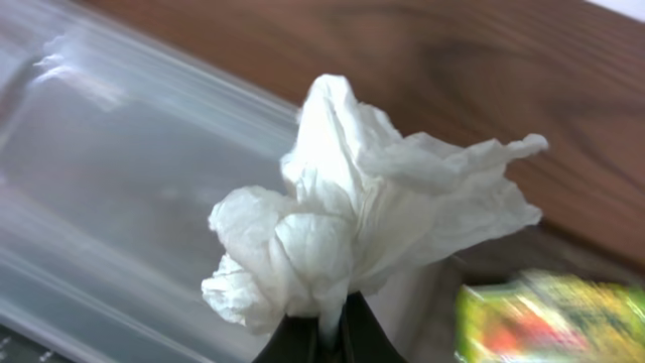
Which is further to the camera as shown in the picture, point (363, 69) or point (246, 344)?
point (363, 69)

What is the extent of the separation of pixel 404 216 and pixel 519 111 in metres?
0.204

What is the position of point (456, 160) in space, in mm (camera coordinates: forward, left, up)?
(112, -45, 7)

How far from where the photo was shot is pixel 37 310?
23.0 cm

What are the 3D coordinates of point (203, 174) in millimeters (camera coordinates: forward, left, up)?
(241, 90, 5)

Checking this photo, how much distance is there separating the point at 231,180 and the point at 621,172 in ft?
0.967

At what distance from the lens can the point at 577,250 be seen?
0.769 feet

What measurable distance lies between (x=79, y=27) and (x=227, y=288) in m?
0.276

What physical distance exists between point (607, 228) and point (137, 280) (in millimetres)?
346

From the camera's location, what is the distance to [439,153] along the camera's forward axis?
0.113 meters

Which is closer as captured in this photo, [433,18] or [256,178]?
[256,178]

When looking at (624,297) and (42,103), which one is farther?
(42,103)

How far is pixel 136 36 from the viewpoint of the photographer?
0.857 feet

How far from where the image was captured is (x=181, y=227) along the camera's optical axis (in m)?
0.235

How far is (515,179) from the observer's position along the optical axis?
0.806 feet

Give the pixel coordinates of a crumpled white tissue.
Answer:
(353, 211)

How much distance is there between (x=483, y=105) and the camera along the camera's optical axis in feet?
0.839

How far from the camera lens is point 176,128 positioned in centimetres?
24.8
